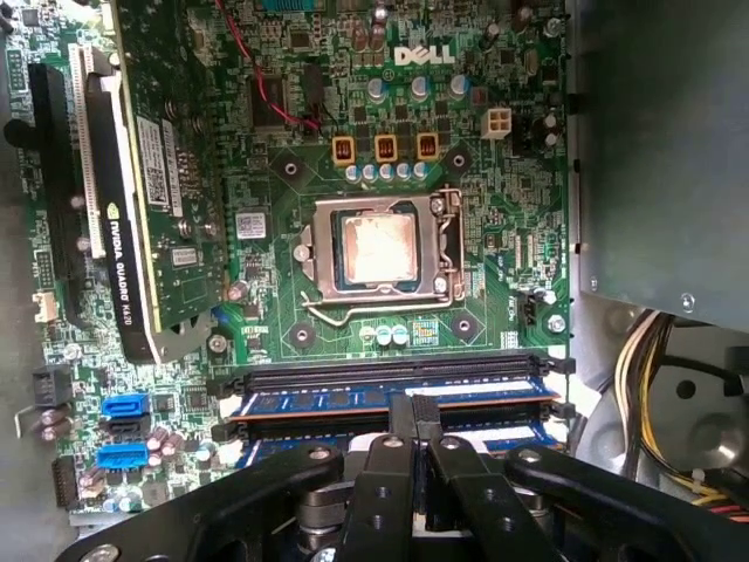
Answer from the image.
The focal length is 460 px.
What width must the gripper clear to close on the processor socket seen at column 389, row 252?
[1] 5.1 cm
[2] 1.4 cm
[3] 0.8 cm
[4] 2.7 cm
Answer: [1]
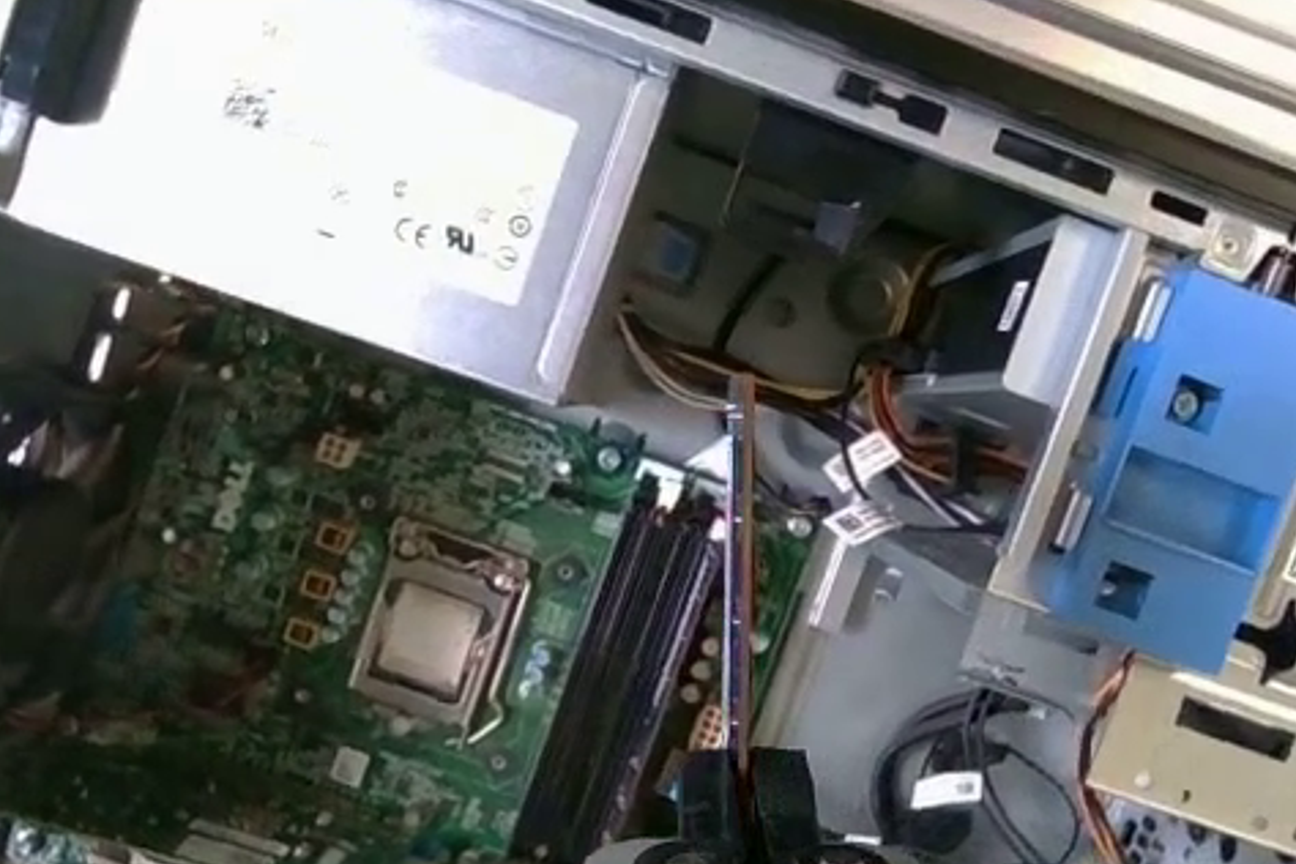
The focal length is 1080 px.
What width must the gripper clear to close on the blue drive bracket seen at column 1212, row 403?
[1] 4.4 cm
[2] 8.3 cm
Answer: [1]
